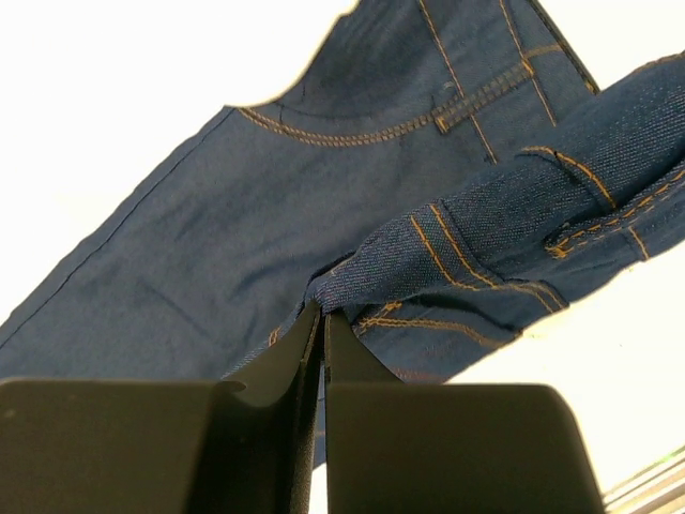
(1) Between the spot at x=622, y=378 and the spot at x=587, y=65, which is further from where the shot was taken? Answer in a sentence.
Solution: Of the two, the spot at x=587, y=65 and the spot at x=622, y=378, the farther is the spot at x=622, y=378.
(2) Which is the far one, the spot at x=657, y=48 or the spot at x=667, y=406? Answer in a sentence.
Solution: Seen from the camera, of the spot at x=657, y=48 and the spot at x=667, y=406 the further one is the spot at x=667, y=406.
(3) Work out how far the spot at x=100, y=101 is from the camera's viewpoint. I need it in centimetres. Answer in a sentence.
Solution: The camera sees the spot at x=100, y=101 at a depth of 30.9 centimetres.
